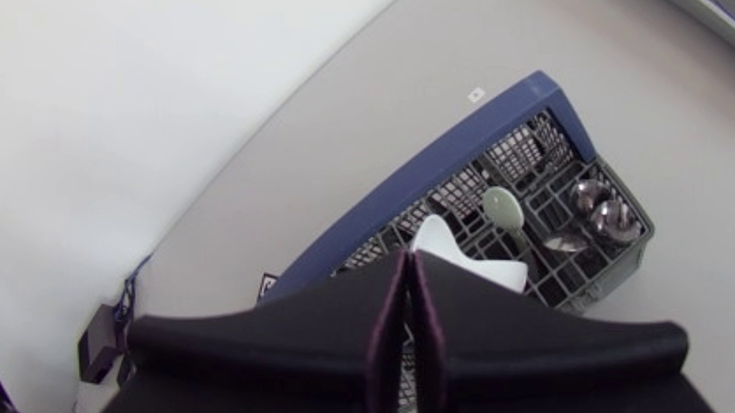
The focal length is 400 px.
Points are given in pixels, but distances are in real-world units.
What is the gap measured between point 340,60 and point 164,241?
524 mm

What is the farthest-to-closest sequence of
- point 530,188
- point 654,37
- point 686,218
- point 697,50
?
point 654,37 → point 697,50 → point 686,218 → point 530,188

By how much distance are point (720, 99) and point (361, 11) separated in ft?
1.767

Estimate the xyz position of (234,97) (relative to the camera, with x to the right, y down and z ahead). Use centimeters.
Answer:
(-22.7, -17.8, 63.0)

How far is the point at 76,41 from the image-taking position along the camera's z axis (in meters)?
0.438

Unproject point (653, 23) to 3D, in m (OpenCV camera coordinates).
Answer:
(0.315, -0.196, 0.323)

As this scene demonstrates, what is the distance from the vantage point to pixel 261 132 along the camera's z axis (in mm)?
673

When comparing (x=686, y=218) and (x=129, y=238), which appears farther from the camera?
(x=129, y=238)

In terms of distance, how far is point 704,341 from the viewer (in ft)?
0.734

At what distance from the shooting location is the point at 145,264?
2.625ft

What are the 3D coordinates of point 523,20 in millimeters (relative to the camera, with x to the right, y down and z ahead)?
(192, -231, 431)

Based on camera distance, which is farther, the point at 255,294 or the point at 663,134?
the point at 255,294

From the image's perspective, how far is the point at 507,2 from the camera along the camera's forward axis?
45.5cm

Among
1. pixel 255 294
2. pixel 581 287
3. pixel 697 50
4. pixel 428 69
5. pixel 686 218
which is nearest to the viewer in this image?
pixel 581 287

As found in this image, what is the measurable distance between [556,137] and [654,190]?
143 mm

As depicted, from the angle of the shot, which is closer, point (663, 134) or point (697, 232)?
point (697, 232)

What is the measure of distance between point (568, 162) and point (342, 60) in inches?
18.41

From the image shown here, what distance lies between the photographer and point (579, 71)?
14.40 inches

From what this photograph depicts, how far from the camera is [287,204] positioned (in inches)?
22.28

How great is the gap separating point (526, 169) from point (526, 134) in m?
0.027

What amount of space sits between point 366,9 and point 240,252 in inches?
17.33

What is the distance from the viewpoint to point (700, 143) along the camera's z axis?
26.8 centimetres

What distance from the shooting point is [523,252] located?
233 millimetres
